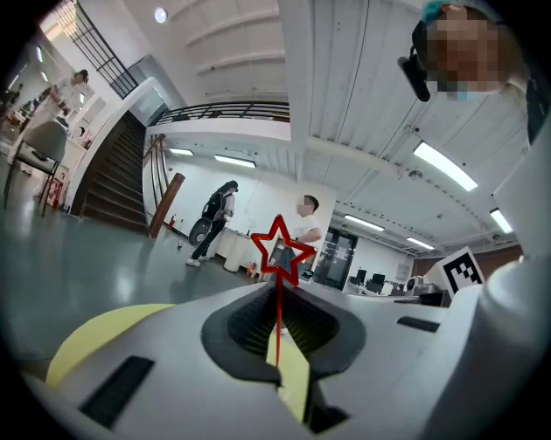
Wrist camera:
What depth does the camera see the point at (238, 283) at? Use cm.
About 187.6 cm.
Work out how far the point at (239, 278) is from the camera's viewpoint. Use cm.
The point at (239, 278) sits about 207.8 cm away.
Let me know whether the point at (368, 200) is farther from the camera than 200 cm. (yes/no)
yes
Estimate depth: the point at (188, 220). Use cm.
309.2 cm from the camera.
